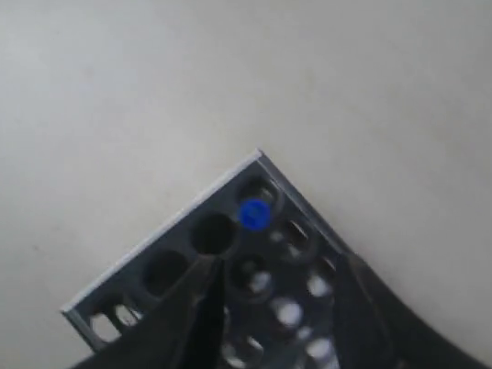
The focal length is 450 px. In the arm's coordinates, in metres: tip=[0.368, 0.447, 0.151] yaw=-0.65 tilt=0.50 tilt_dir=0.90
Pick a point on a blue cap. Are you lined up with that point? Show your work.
Blue cap: pixel (254, 212)
Going straight down, the gripper lands at: (276, 265)
Error right in the picture ≈ -0.009 m
Error up in the picture ≈ 0.021 m
Picture right, in the arm's axes = (cos(yaw), sin(yaw)) = (cos(-0.65), sin(-0.65)) = (0.796, -0.605)
Picture up, in the arm's axes = (-sin(yaw), cos(yaw)) = (0.605, 0.796)
Move = error right × picture right + error up × picture up = -0.009 × (0.796, -0.605) + 0.021 × (0.605, 0.796) = (0.006, 0.022) m
Goal = tip + move = (0.368, 0.447) + (0.006, 0.022) = (0.374, 0.469) m
Distance to move = √(0.006² + 0.022²) = 0.023 m
Lined up (within 0.02 m)? 0.023 ≥ 0.02, so no
